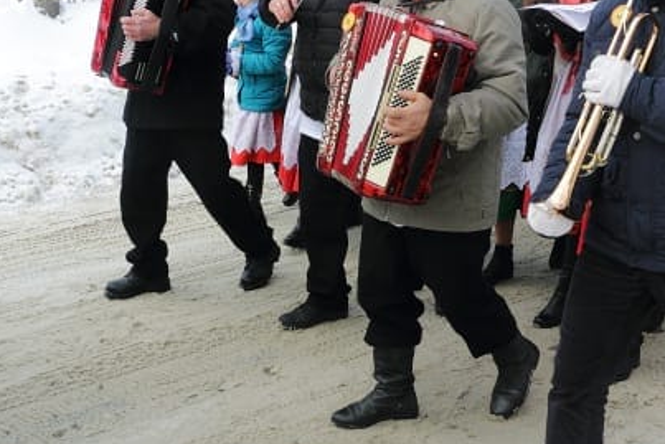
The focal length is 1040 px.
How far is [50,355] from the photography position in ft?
16.3

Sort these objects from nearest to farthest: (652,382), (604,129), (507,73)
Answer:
(604,129), (507,73), (652,382)

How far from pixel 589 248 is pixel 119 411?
218 centimetres

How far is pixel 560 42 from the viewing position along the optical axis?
16.8 feet

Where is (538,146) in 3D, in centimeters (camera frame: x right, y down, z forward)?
(108, -40, 540)

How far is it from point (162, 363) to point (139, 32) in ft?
5.16

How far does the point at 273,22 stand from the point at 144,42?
69cm

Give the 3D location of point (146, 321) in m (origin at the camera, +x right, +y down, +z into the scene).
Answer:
(-0.95, 0.50, 5.36)

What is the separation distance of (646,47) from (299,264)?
347 centimetres

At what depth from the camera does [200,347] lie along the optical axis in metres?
5.05

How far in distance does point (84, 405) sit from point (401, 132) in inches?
75.8

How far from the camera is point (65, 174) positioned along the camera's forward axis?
25.7 ft

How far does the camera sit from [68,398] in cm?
455

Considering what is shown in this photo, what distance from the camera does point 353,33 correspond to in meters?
3.78

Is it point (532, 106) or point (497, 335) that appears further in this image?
point (532, 106)

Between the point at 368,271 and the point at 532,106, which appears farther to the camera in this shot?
the point at 532,106

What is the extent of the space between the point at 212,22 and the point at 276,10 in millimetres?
544

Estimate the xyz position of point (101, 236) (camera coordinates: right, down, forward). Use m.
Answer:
(-1.46, 0.09, 6.64)

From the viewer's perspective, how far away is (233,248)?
645cm

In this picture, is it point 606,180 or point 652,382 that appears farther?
point 652,382

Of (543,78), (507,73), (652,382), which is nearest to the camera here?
(507,73)

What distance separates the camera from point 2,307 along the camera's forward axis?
552 cm

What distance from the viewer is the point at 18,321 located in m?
5.35
